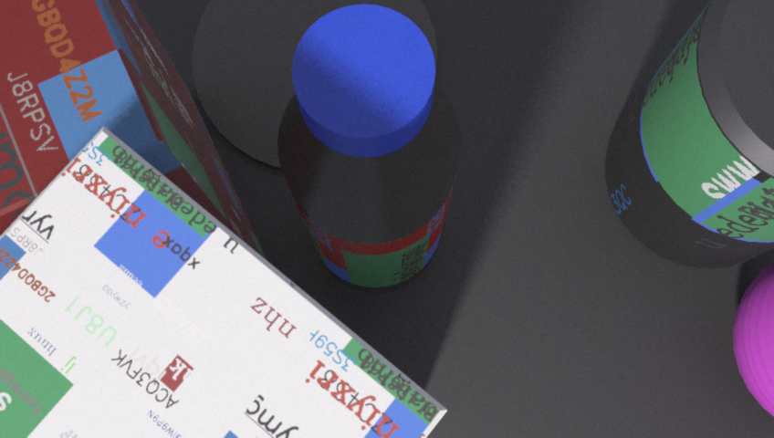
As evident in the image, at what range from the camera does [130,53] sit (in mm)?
176

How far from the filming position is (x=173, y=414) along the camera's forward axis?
0.405 feet

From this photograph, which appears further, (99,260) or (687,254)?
(687,254)

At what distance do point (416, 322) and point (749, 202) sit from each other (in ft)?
0.420

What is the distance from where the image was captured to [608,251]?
323mm

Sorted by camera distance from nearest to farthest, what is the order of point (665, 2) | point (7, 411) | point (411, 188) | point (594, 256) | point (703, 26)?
point (7, 411) → point (411, 188) → point (703, 26) → point (594, 256) → point (665, 2)

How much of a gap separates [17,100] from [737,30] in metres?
0.178

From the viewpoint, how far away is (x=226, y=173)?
32.7cm

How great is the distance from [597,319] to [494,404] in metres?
0.050

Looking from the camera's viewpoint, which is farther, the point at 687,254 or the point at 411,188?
the point at 687,254

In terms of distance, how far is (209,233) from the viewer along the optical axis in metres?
0.130

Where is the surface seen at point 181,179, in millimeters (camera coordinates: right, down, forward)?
(-44, -8, 181)

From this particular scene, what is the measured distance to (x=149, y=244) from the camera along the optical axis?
129mm

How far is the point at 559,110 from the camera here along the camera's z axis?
33.7 centimetres

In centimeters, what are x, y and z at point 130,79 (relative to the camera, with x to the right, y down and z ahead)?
(-4.9, -2.7, 16.2)

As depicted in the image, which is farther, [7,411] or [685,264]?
[685,264]

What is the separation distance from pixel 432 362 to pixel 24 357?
0.669ft

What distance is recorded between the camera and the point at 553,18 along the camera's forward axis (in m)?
0.346

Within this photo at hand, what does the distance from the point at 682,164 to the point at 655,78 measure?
3.6 centimetres

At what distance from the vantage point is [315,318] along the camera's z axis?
0.127 metres

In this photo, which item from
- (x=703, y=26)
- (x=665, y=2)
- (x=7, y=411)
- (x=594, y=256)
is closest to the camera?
(x=7, y=411)

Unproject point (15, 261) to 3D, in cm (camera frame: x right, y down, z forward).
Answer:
(-5.7, 0.6, 12.9)

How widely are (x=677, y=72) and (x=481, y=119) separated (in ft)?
0.338
